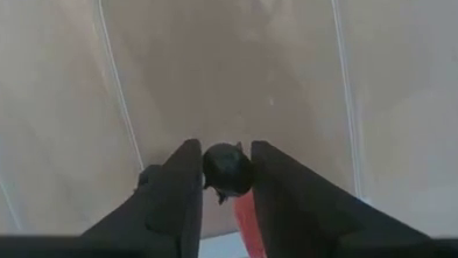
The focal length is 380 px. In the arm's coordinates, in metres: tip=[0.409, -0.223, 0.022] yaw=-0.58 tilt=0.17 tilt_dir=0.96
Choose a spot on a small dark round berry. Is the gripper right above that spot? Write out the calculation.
Small dark round berry: pixel (224, 167)
Going straight down, the gripper lands at: (220, 167)
Offset right in the picture ~ 0.000 m
Offset up in the picture ~ 0.002 m
Picture right, in the arm's axes = (cos(yaw), sin(yaw)) = (cos(-0.58), sin(-0.58)) = (0.836, -0.548)
Picture up, in the arm's axes = (-sin(yaw), cos(yaw)) = (0.548, 0.836)
Move = offset right * picture right + offset up * picture up = 0.000 * (0.836, -0.548) + 0.002 * (0.548, 0.836) = (0.001, 0.002) m
Goal = tip + move = (0.409, -0.223) + (0.001, 0.002) = (0.410, -0.221) m
Length of the move = sqrt(0.001**2 + 0.002**2) = 0.002 m
Lined up (within 0.02 m)? 0.002 < 0.02, so yes
